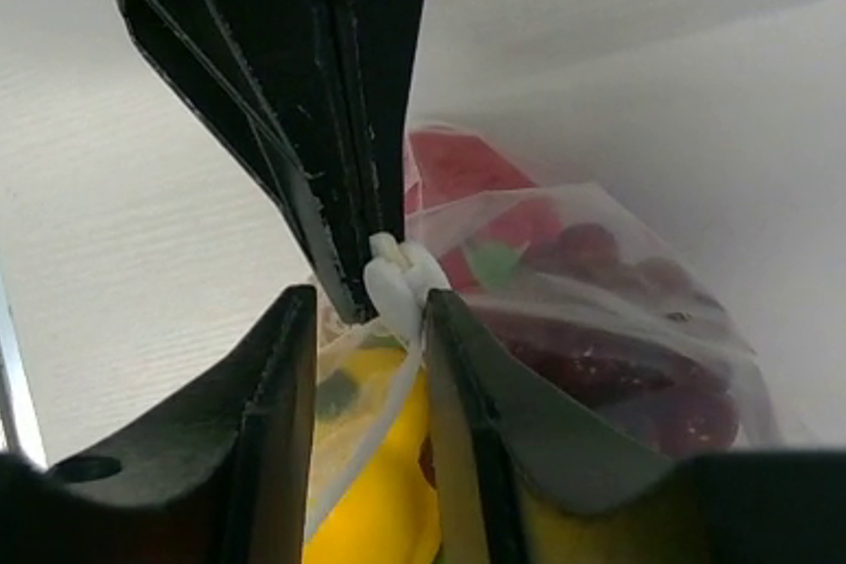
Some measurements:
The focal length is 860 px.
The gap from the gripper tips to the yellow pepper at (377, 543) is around 13.6 cm.
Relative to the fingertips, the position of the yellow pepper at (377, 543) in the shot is lower.
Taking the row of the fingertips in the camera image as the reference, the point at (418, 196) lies above it.
